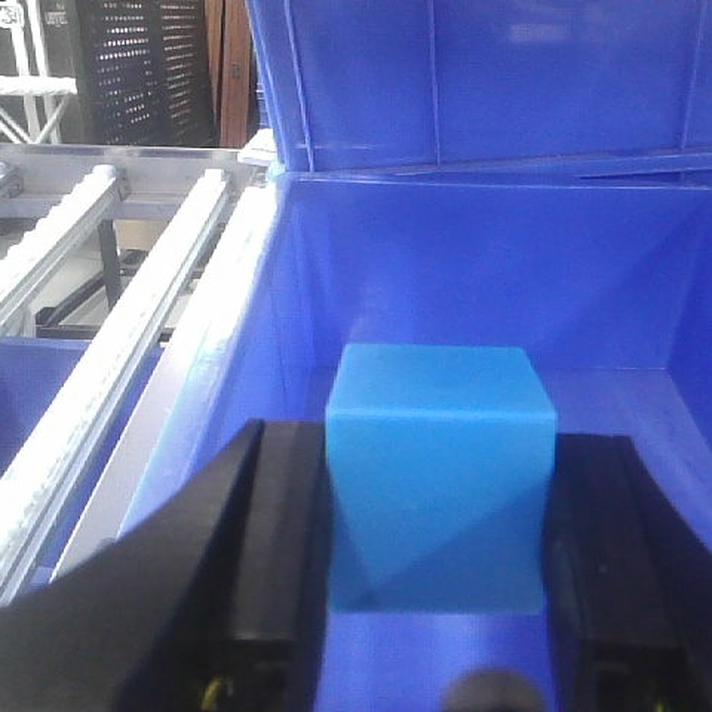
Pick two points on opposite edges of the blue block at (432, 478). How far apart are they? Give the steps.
True size: about 3.3 cm
Opposite edges: (331, 477), (549, 480)
Apparent size = sqrt((549 - 331)^2 + (480 - 477)^2) = 218 px
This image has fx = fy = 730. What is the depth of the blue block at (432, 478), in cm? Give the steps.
Distance from the camera = focal length * true size / apparent size = 730 * 3.3 / 218 = 11.1 cm
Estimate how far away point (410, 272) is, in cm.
58.2
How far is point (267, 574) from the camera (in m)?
0.085
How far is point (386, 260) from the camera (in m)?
0.577
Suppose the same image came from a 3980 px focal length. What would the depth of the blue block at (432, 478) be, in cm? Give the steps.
Distance from the camera = focal length * true size / apparent size = 3980 * 3.3 / 218 = 60.2 cm
